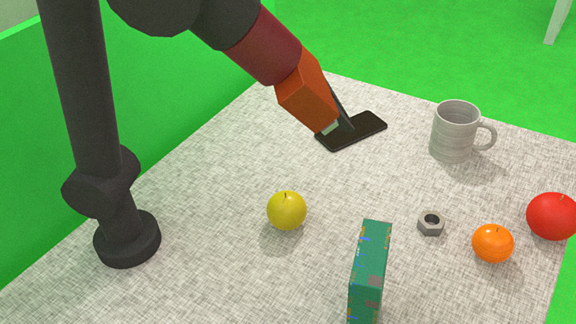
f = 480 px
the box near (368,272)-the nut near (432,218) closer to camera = the box
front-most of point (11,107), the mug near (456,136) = point (11,107)
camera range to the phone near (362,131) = 970 millimeters
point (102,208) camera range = 667 millimeters
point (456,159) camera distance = 888 millimeters
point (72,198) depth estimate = 667 millimeters
